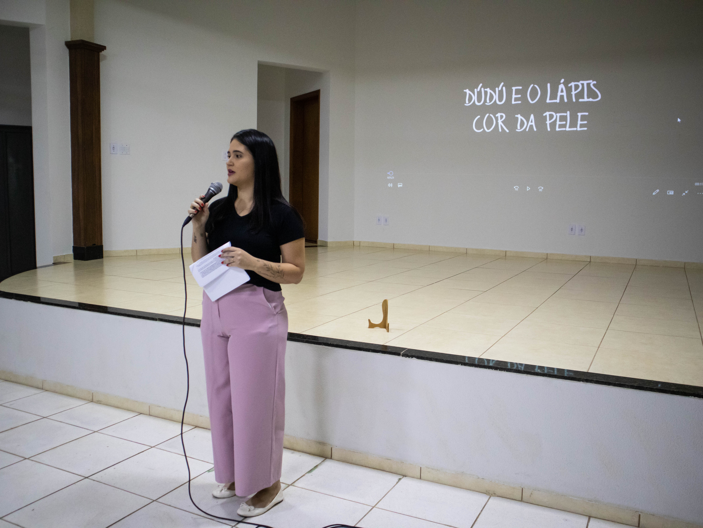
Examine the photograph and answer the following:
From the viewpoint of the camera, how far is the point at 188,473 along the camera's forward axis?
7.31ft

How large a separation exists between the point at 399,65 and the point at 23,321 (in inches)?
228

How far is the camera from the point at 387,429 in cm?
233

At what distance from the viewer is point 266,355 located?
1.84 metres

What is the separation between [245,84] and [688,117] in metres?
5.06

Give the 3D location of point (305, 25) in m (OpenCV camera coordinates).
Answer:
(-0.59, -3.10, 7.24)

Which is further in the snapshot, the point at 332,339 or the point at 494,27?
the point at 494,27

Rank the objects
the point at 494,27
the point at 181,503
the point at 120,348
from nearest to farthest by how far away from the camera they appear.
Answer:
the point at 181,503
the point at 120,348
the point at 494,27

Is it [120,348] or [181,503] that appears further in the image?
[120,348]

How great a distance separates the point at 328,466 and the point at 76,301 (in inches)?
82.8

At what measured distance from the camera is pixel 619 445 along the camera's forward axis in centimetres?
193

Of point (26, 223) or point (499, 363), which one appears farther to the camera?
point (26, 223)

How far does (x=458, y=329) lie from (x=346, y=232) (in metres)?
5.04

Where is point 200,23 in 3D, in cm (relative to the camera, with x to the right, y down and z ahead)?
(-175, -278, 646)

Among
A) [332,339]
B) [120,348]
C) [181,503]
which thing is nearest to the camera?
[181,503]

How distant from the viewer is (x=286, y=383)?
2537mm

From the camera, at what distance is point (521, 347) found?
8.74 feet

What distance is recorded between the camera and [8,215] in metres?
6.77

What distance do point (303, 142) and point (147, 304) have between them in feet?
18.3

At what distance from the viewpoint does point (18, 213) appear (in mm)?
6856

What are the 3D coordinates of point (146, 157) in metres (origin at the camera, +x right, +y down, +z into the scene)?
(-2.30, -1.20, 6.26)

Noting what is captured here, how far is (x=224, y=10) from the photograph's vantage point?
21.7ft

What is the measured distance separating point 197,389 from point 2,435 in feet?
2.97
